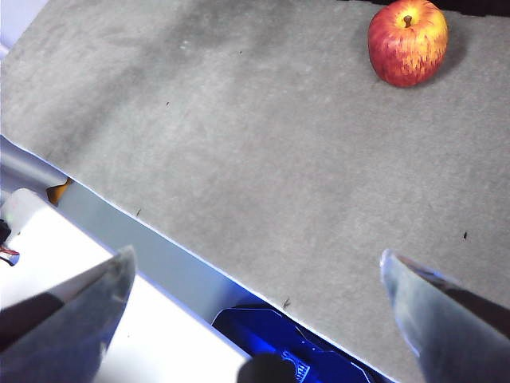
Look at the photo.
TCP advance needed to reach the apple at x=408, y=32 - 0.23 metres
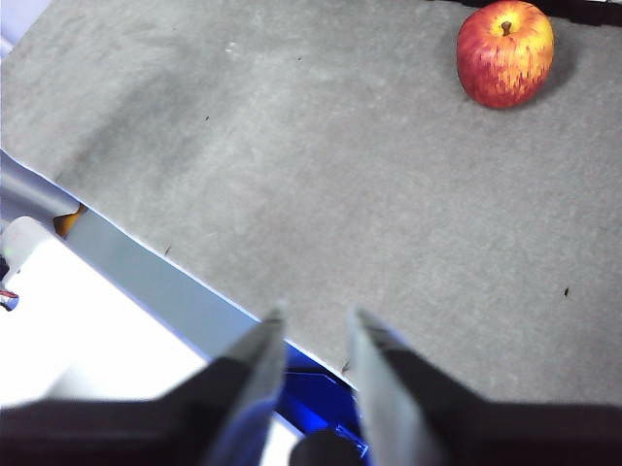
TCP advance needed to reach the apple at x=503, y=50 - 0.22 metres
